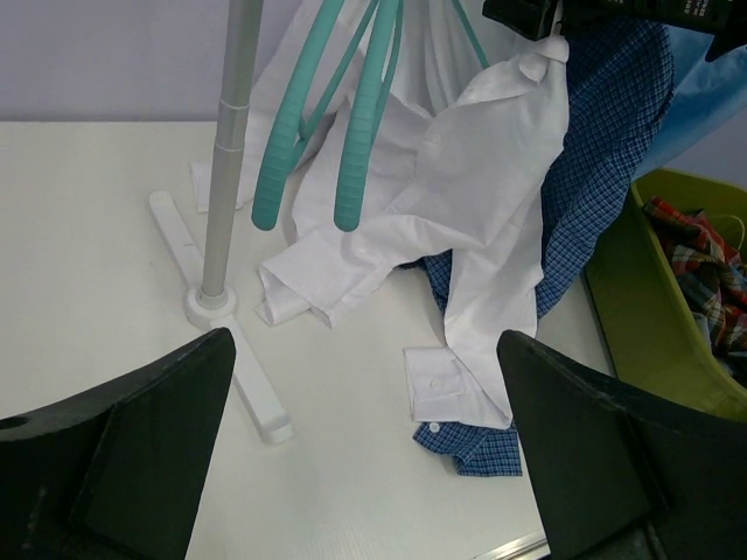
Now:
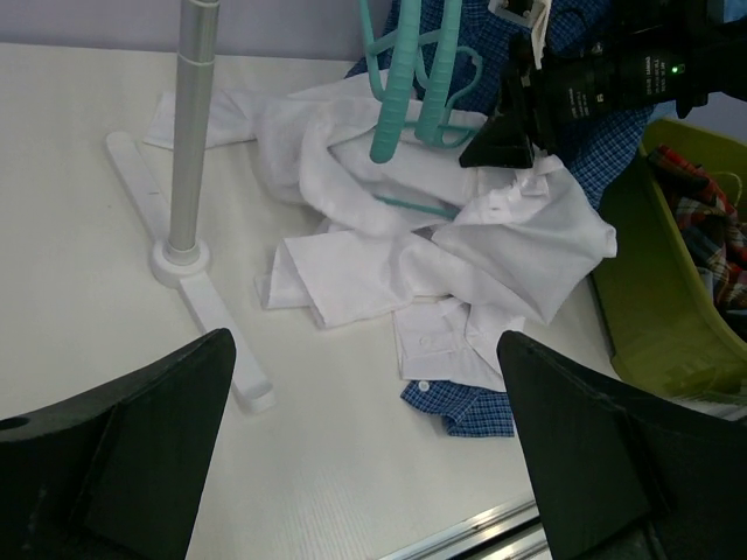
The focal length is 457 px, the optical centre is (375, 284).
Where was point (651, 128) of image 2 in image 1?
[646, 179]
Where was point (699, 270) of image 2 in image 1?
[694, 315]
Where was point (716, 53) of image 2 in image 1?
moved
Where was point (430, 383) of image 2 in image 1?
[440, 424]
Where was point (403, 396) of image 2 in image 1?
[415, 437]
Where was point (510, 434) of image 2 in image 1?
[518, 473]
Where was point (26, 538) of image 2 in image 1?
on the gripper
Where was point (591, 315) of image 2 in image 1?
[598, 356]
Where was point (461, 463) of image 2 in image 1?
[470, 501]
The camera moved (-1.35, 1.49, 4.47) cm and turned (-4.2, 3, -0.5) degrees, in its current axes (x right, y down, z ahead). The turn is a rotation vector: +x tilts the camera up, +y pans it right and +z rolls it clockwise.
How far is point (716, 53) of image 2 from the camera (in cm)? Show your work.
In image 1: it moved, so can't triangulate
Estimated depth ≈ 32.2 cm
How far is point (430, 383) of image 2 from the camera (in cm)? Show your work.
In image 1: (440, 424)
Lens distortion: small
Without the rotation = (440, 424) rotated by (4.2, -3, 0.5) degrees = (414, 388)
Shift in x = 414 - 430 = -16 px
Pixels from centre = 414 - 375 = 39 px
Depth = (focal length · move right - pixels from centre · move ahead) / shift = (457 · (-1.35) - 39 · 4.47) / (-16) = (-616.95 - 174.33) / (-16) = -791.28 / (-16) = 49.5 cm
